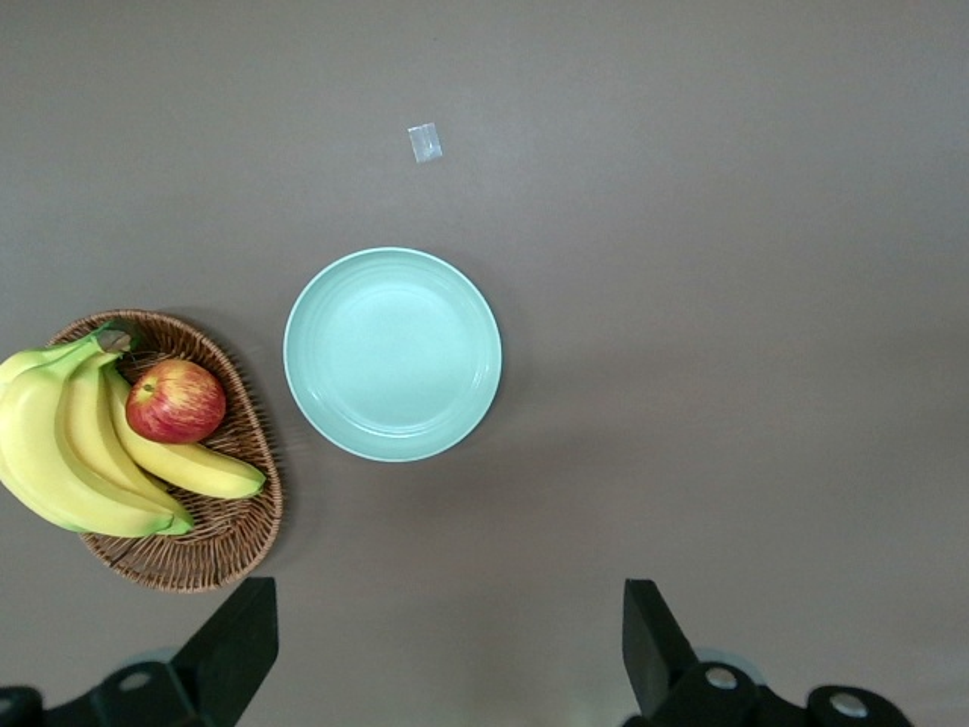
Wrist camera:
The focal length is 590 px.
Q: relative position of the pale mint plate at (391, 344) wrt fingertips in gripper coords
Answer in centimetres.
A: 8.1 to the left; 5.2 up; 38.6 forward
